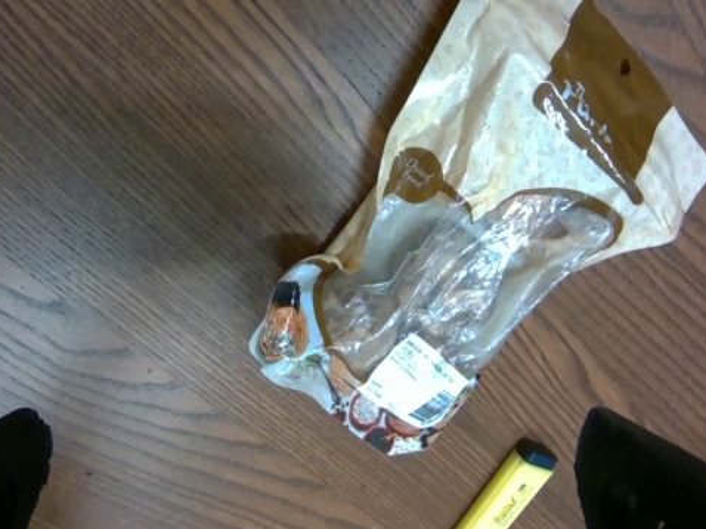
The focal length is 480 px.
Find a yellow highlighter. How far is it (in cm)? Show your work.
Location: (523, 475)
Endpoints: (490, 482), (523, 507)
Span in the image = √((523 - 490)² + (507 - 482)²) = 41 px
Actual span ≈ 2.5 cm
Distance from the camera = focal length × actual span / span in the image = 480 × 2.5 / 41 = 29.3 cm
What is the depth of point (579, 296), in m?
0.255
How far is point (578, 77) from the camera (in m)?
0.189
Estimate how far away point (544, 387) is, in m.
0.275
